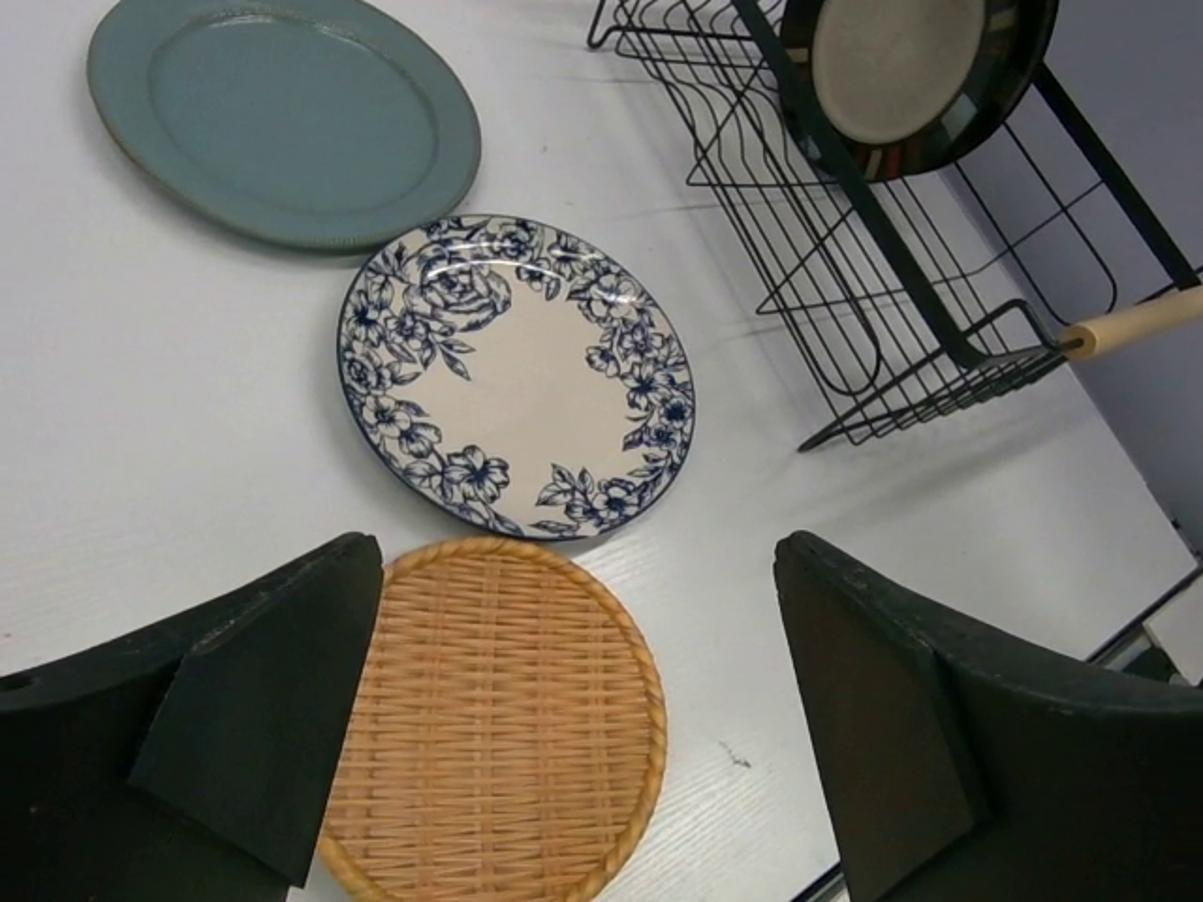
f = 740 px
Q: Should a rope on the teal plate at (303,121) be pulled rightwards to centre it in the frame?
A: Yes
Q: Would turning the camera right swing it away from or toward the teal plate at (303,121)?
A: Away from
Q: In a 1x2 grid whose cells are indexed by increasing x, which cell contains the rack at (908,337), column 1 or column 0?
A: Column 1
